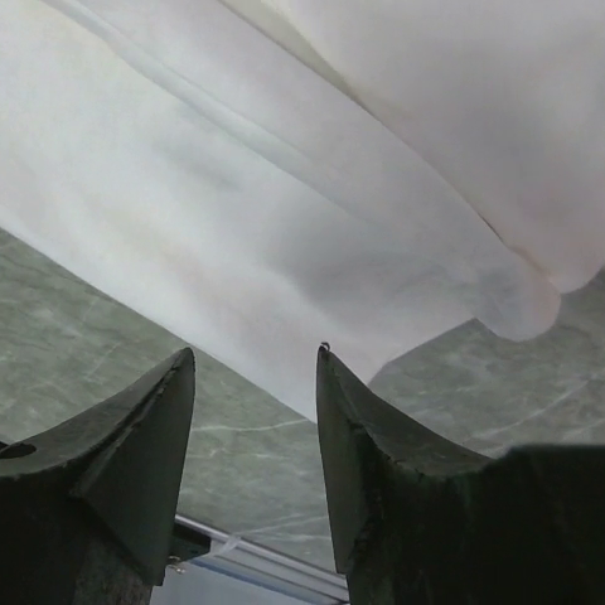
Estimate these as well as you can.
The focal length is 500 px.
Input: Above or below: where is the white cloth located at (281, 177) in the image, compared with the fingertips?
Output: above
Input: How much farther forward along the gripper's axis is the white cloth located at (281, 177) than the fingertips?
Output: about 2.1in
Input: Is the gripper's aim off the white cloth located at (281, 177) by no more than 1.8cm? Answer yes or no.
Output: no
